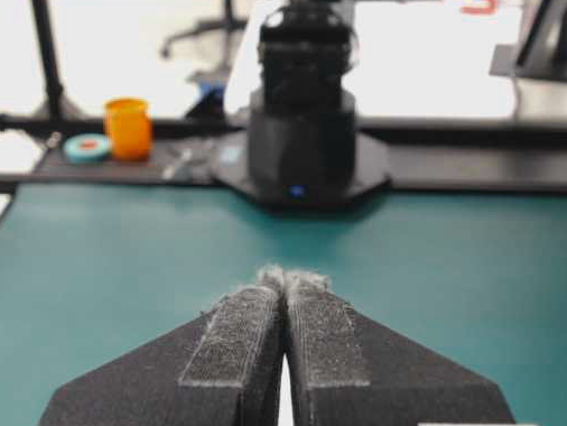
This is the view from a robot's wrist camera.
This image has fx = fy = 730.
the orange cup width, estimated: 5.3 cm
the orange cup z distance from camera: 86.1 cm
